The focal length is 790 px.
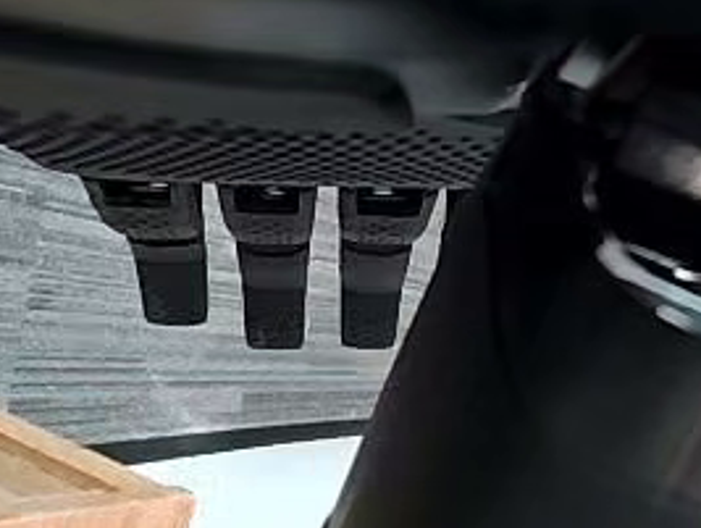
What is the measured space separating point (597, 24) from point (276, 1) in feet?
0.071

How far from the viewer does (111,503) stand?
0.321 metres

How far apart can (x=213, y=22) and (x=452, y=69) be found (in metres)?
0.017

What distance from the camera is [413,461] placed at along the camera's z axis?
0.060 metres

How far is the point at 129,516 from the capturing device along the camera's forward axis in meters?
0.326

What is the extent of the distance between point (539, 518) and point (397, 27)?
0.035m

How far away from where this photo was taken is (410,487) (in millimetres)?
60

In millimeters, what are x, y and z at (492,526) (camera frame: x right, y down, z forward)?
(10, 19, 56)

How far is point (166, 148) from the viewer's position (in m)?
0.090

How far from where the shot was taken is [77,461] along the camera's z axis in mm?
349

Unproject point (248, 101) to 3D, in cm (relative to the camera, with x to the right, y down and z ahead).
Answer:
(-0.8, -1.3, 6.5)

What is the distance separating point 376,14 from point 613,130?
0.019 m

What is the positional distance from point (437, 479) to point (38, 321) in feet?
2.584

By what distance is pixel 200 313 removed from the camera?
18.5cm

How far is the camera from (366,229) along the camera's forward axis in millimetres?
153

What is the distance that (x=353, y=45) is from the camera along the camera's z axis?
0.057 meters

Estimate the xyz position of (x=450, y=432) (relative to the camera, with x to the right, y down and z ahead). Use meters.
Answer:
(0.007, 0.013, 0.058)
